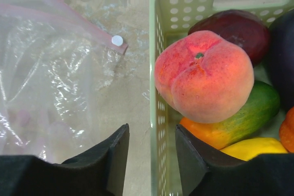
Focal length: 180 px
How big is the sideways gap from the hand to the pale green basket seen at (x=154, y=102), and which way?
right 0.002 m
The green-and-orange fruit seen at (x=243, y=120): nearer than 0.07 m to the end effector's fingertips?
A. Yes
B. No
B. No
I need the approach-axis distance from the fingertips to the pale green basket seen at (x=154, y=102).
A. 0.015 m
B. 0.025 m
B. 0.025 m
